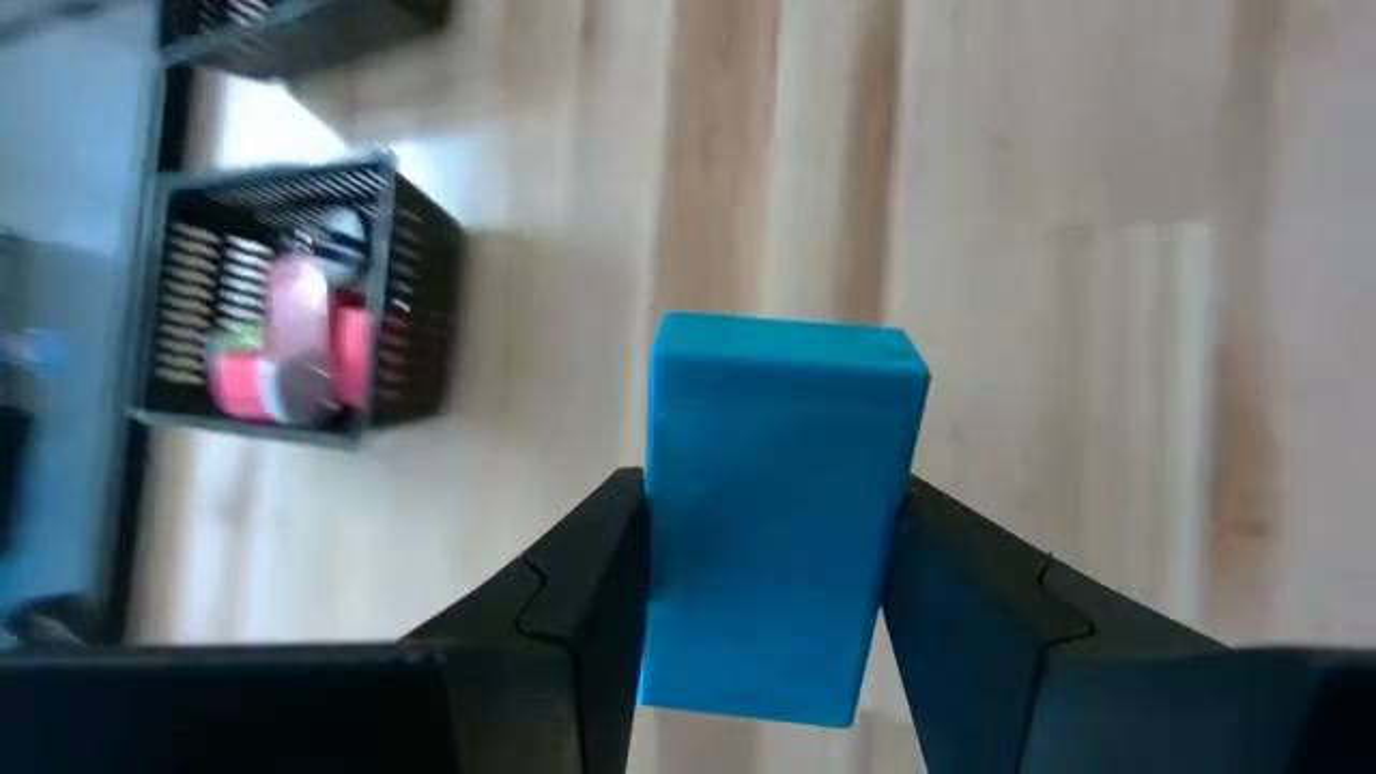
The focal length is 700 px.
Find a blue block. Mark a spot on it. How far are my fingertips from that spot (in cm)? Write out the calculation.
Where the fingertips would meet: at (756, 514), depth ≈ 11.0 cm
Blue block: at (785, 398), depth ≈ 8.6 cm
Ahead = object depth − fingertip depth = 8.6 − 11.0 = -2.4 cm
Right of the fingertips ≈ 0.1 cm
Down from the fingertips ≈ -1.8 cm
Distance = √(ahead² + right² + down²) = √((-2.4)² + 0.1² + (-1.8)²) = 3.0 cm
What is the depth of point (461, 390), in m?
0.304
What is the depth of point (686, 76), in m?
0.266
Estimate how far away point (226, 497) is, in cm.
37.0
